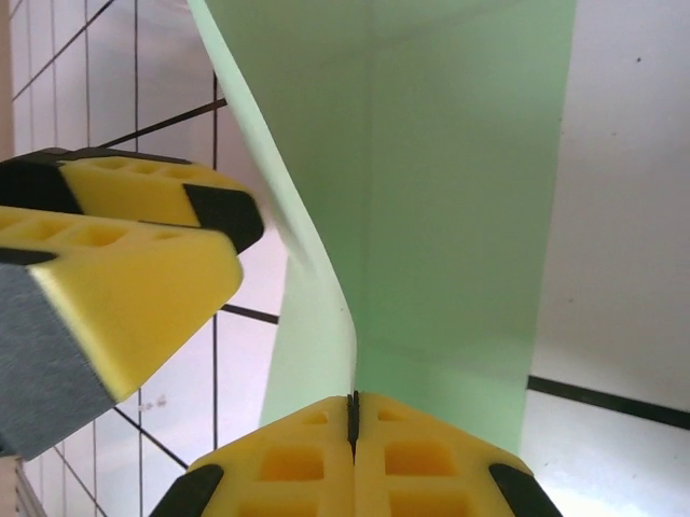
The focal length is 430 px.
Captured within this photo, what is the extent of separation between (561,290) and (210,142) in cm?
17.7

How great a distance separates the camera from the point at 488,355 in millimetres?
118

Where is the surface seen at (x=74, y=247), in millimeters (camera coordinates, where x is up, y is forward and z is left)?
(3, 87, 55)

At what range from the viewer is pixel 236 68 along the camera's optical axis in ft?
0.645

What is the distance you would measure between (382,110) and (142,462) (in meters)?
0.286

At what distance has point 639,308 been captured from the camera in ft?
0.307

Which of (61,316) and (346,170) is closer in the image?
(61,316)

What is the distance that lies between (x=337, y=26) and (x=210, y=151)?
95 millimetres

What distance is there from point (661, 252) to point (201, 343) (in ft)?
0.676

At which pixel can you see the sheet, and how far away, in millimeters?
(464,214), 122 millimeters

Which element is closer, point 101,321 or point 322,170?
point 101,321

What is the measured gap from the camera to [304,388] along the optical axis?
17.3cm

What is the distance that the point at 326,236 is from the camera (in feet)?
0.525

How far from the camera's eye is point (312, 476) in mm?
71

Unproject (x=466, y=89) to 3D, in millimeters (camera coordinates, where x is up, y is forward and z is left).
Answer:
(49, 120, -34)

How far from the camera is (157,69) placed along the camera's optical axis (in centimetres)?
25.4

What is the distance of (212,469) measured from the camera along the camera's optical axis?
0.063 meters

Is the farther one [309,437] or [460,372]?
[460,372]
